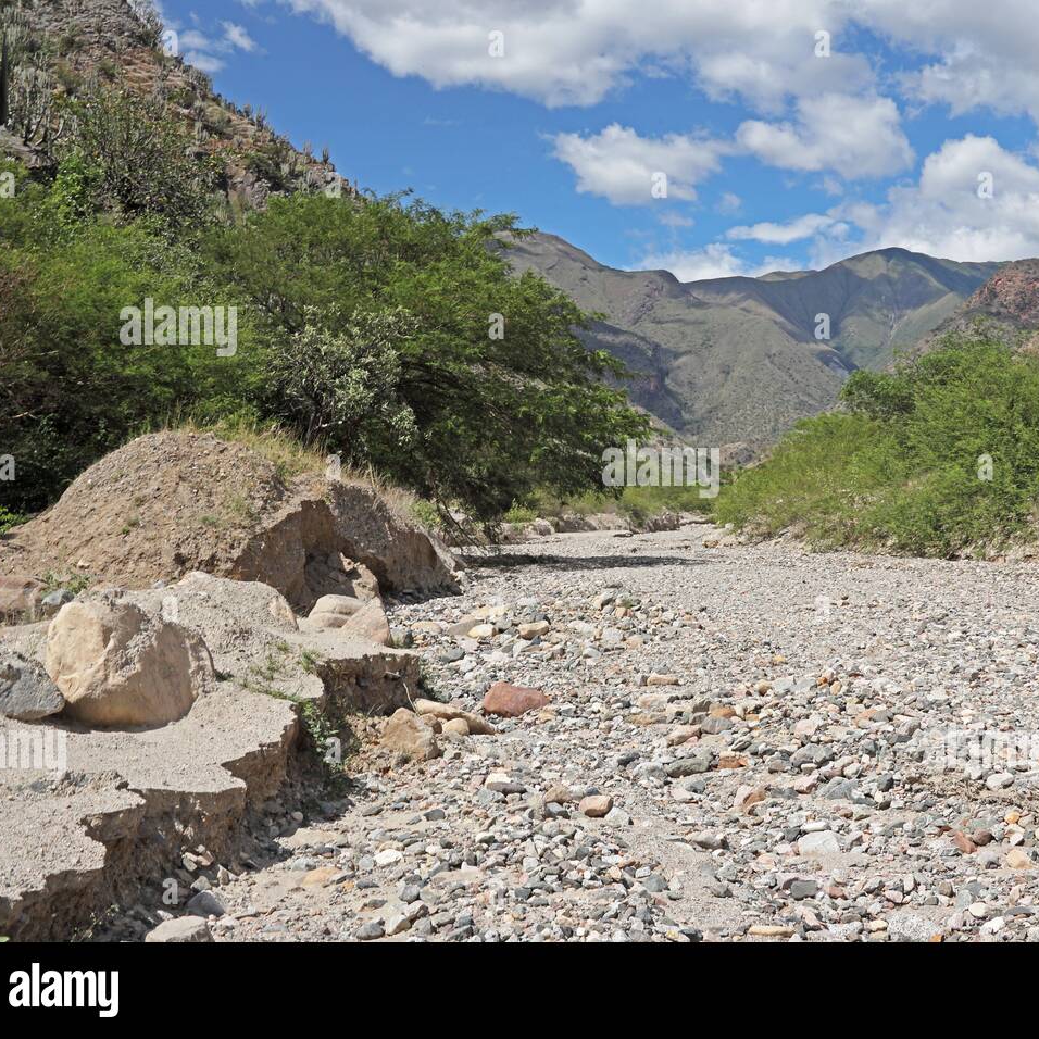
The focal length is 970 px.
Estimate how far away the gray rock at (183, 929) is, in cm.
379.9
